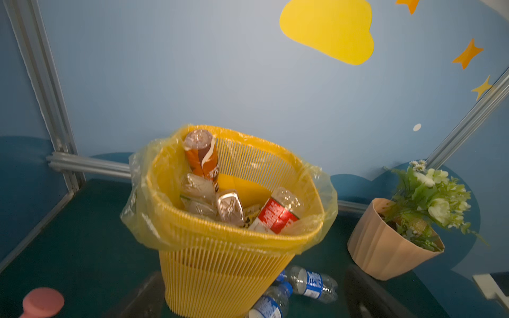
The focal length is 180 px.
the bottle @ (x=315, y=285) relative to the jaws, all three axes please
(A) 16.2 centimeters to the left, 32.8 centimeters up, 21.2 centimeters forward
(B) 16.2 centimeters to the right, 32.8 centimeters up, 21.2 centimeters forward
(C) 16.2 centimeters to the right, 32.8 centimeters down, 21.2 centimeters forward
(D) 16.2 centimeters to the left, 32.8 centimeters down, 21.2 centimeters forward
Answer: C
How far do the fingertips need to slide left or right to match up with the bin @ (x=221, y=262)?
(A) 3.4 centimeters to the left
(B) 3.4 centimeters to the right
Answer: A
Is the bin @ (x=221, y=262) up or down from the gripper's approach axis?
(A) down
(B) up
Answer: A
